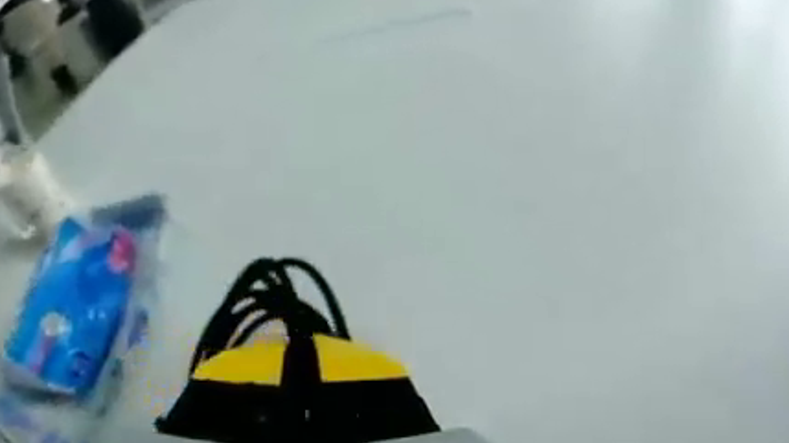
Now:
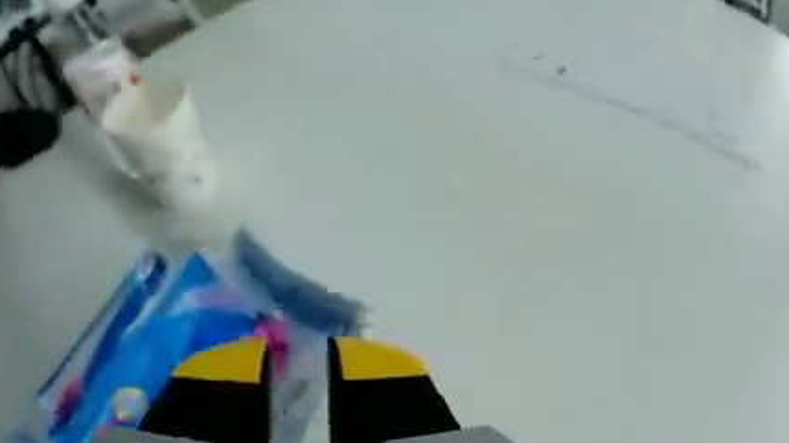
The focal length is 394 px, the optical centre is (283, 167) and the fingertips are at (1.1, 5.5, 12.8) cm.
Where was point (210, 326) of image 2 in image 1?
[87, 261]
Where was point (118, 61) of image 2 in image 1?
out of view
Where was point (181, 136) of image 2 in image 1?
[43, 179]
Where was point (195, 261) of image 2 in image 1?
[65, 223]
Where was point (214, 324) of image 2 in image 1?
[89, 258]
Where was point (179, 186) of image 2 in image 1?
[52, 213]
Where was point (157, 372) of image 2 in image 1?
[62, 300]
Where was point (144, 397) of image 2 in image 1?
[65, 320]
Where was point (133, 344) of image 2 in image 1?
[43, 288]
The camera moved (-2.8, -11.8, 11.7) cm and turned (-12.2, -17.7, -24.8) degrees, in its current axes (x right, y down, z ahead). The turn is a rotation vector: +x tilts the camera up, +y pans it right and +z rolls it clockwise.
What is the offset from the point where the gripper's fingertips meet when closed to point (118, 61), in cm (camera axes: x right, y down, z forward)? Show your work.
Same point in image 1: out of view, so can't triangulate
Depth ≈ 26.7 cm
Right of the camera ≈ -12.2 cm
Down from the camera ≈ -7.9 cm
Offset = (right, down, depth) - fingertips = (-12.2, -7.9, 26.7) - (1.1, 5.5, 12.8) = (-13.3, -13.4, 13.9) cm
If I closed now, would that point be between the fingertips? no
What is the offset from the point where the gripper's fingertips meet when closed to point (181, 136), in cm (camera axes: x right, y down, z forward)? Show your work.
Same point in image 1: (43, 179)
Lens distortion: too large to triangulate
Depth ≈ 24.5 cm
Right of the camera ≈ -6.5 cm
Down from the camera ≈ -1.9 cm
Offset = (right, down, depth) - fingertips = (-6.5, -1.9, 24.5) - (1.1, 5.5, 12.8) = (-7.6, -7.4, 11.7) cm
If I closed now, would that point be between the fingertips? no
